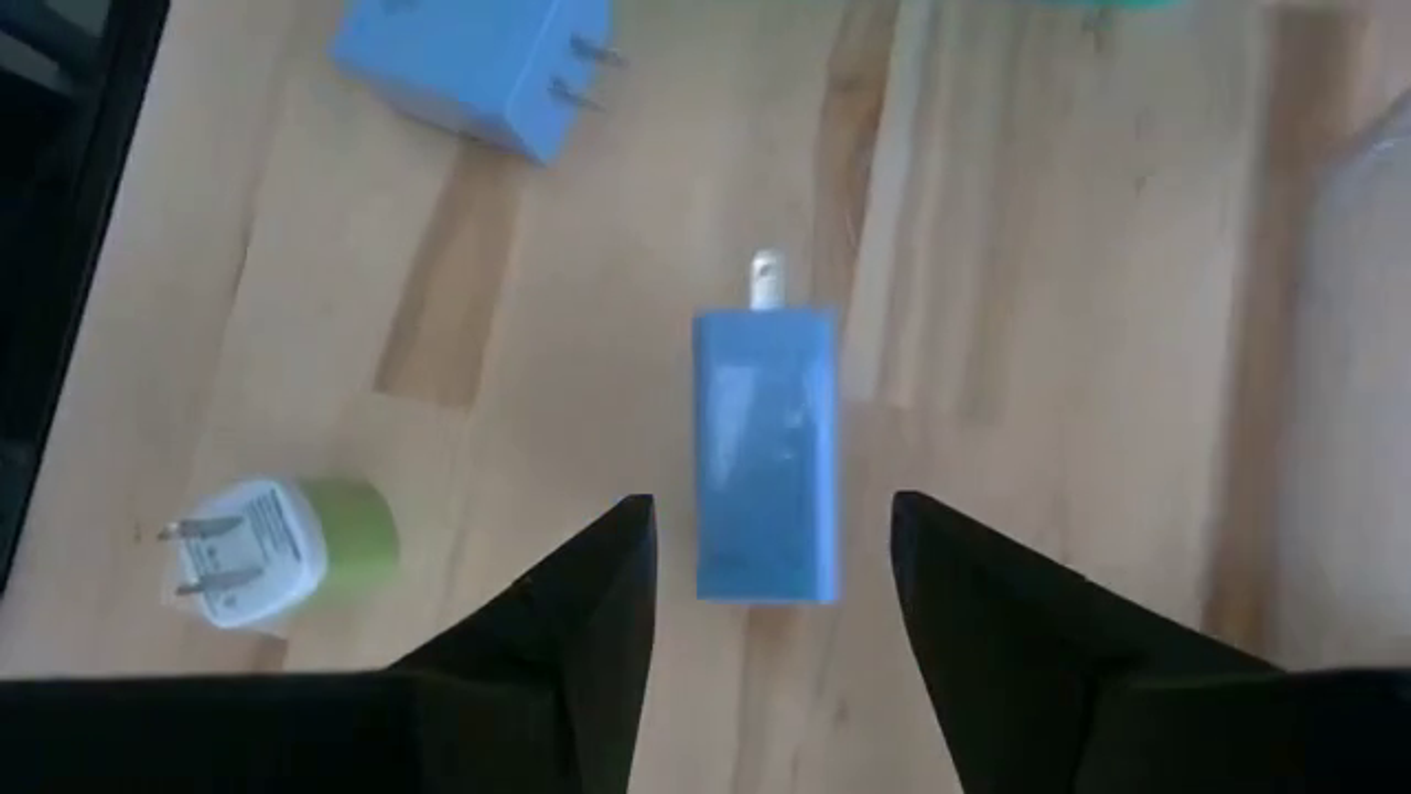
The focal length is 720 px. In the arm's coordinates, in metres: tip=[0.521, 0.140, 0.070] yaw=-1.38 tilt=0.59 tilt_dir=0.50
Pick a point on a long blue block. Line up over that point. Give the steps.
Long blue block: at (768, 451)
Going straight down, the gripper lands at: (800, 522)
Gap right in the image ≈ -0.006 m
Gap up in the image ≈ 0.013 m
Image right, in the arm's axes = (cos(yaw), sin(yaw)) = (cos(-1.38), sin(-1.38)) = (0.190, -0.982)
Image up, in the arm's axes = (-sin(yaw), cos(yaw)) = (0.982, 0.190)
Move = gap right × image right + gap up × image up = -0.006 × (0.190, -0.982) + 0.013 × (0.982, 0.190) = (0.012, 0.008) m
Goal = tip + move = (0.521, 0.140) + (0.012, 0.008) = (0.533, 0.148) m
Distance to move = √(0.012² + 0.008²) = 0.014 m
Already lined up (within 0.02 m)? 0.014 < 0.02, so yes
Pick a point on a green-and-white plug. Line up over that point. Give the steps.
Green-and-white plug: at (278, 548)
Going straight down, the gripper lands at: (800, 522)
Gap right in the image ≈ -0.116 m
Gap up in the image ≈ -0.006 m
Image right, in the arm's axes = (cos(yaw), sin(yaw)) = (cos(-1.38), sin(-1.38)) = (0.190, -0.982)
Image up, in the arm's axes = (-sin(yaw), cos(yaw)) = (0.982, 0.190)
Move = gap right × image right + gap up × image up = -0.116 × (0.190, -0.982) + (-0.006) × (0.982, 0.190) = (-0.028, 0.113) m
Goal = tip + move = (0.521, 0.140) + (-0.028, 0.113) = (0.493, 0.253) m
Distance to move = √((-0.028)² + 0.113²) = 0.116 m
Already lined up (within 0.02 m)? 0.116 ≥ 0.02, so no
